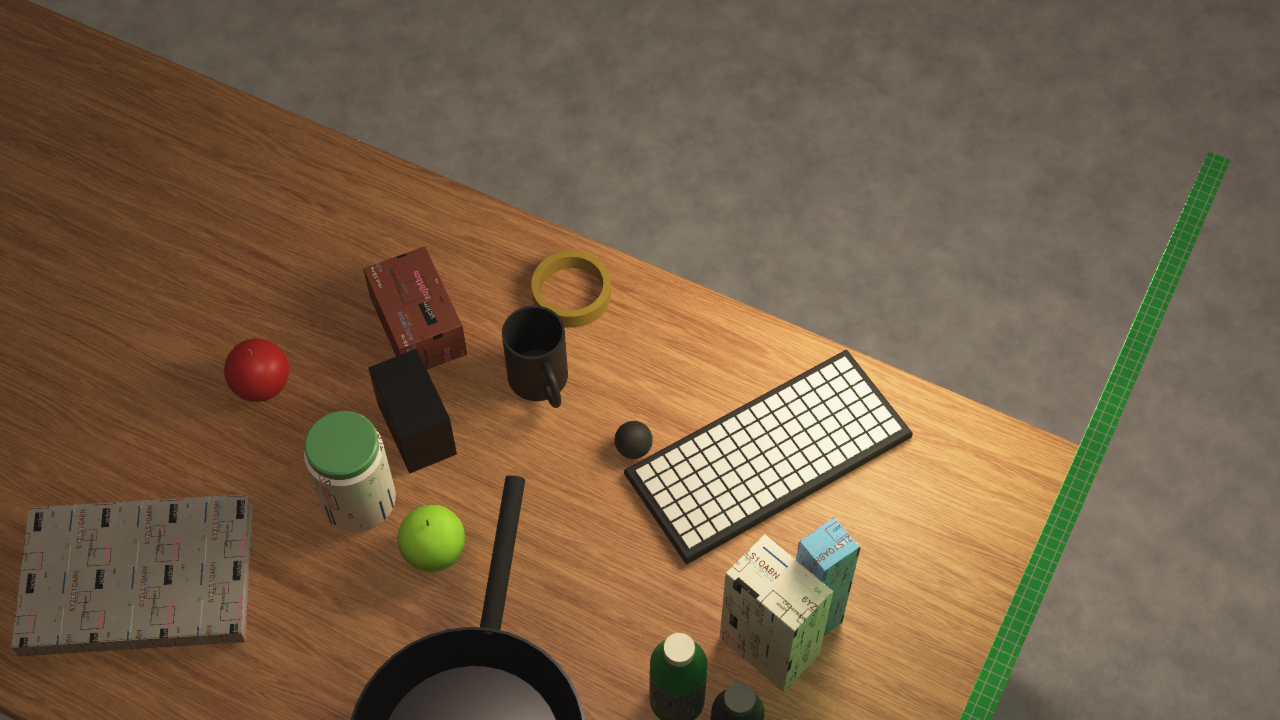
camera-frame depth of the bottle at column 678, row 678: 1.72 metres
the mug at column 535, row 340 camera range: 2.03 metres
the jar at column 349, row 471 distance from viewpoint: 1.82 metres
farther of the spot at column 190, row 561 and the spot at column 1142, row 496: the spot at column 1142, row 496
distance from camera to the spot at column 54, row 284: 2.10 metres
